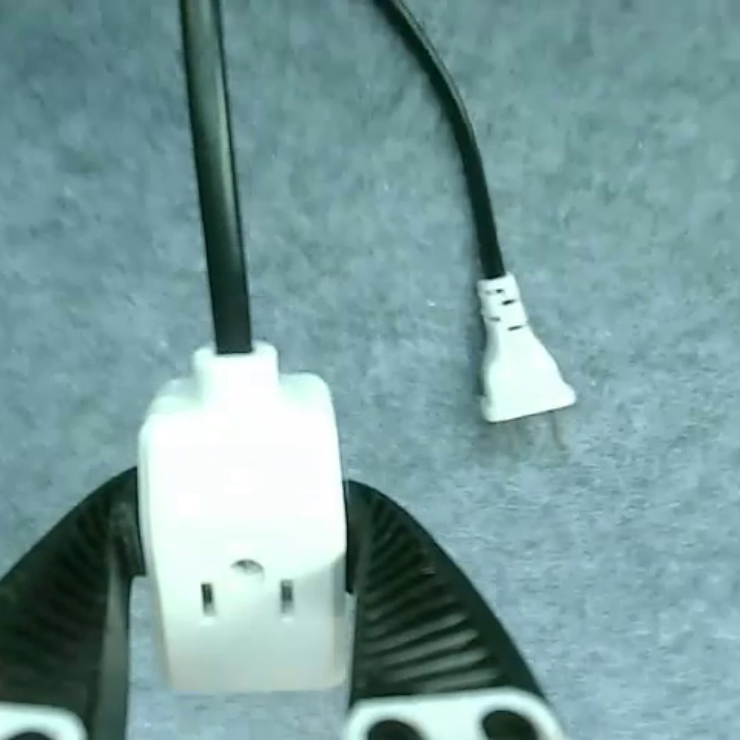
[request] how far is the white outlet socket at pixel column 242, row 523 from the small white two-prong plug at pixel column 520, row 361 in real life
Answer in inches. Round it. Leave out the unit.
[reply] 5
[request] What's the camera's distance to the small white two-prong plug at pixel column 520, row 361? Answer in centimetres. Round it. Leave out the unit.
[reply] 19
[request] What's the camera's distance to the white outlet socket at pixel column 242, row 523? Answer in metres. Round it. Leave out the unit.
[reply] 0.11
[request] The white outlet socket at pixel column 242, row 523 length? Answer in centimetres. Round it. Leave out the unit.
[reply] 6
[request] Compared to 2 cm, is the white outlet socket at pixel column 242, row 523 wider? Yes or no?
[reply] yes
